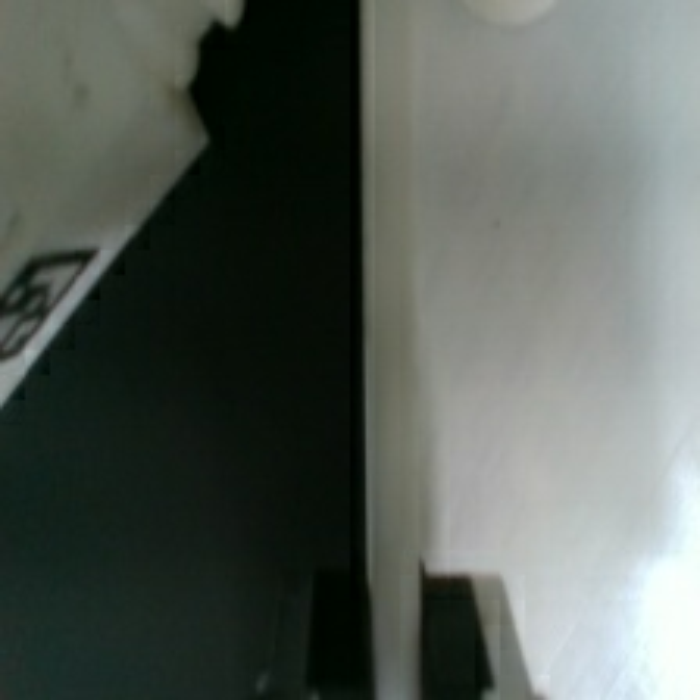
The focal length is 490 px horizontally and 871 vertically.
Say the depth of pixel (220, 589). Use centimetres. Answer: The depth is 10.8 cm.
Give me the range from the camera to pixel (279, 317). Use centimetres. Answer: About 10.3 cm from the camera.
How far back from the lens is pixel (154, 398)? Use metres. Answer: Somewhere near 0.105 m.
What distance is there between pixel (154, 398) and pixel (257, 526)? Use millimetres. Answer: Around 27 mm, point to point.
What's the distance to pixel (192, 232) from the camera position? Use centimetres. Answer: Around 10.2 cm.
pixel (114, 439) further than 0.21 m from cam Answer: Nope
